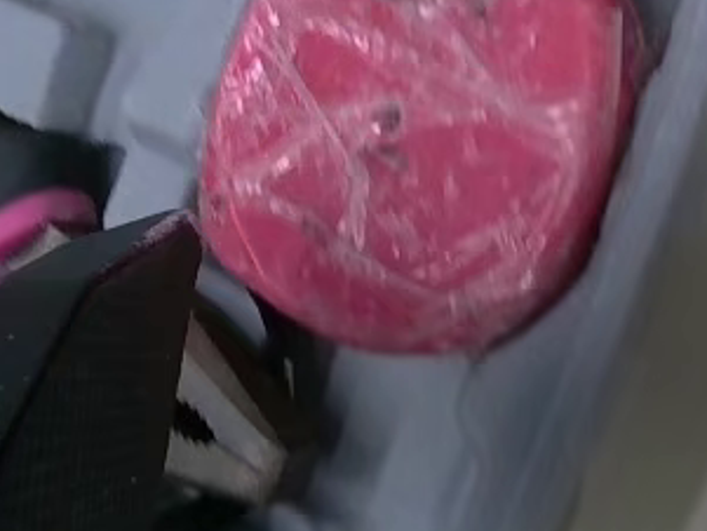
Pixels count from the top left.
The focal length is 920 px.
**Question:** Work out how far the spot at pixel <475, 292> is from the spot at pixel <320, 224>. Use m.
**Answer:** 0.024

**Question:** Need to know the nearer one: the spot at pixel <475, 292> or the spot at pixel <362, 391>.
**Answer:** spot at pixel <475, 292>

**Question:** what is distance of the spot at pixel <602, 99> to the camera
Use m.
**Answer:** 0.092

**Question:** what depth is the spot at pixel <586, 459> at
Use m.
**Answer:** 0.098

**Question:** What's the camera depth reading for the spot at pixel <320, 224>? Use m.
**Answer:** 0.115

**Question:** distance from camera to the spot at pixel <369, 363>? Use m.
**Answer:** 0.124

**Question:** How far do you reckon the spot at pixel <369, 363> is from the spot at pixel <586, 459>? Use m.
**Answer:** 0.035

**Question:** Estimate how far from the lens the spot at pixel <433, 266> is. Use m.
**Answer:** 0.104

